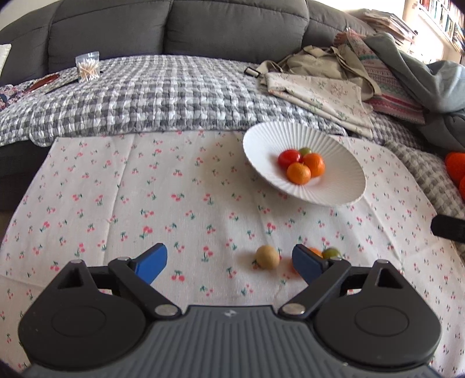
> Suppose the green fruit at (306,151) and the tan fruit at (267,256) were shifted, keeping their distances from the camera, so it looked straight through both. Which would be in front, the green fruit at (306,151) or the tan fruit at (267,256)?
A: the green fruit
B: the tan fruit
B
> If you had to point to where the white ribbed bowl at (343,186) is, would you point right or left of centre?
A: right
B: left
A
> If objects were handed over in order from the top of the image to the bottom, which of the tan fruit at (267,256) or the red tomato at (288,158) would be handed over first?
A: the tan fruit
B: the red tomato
B
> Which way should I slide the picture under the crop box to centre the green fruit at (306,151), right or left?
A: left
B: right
A
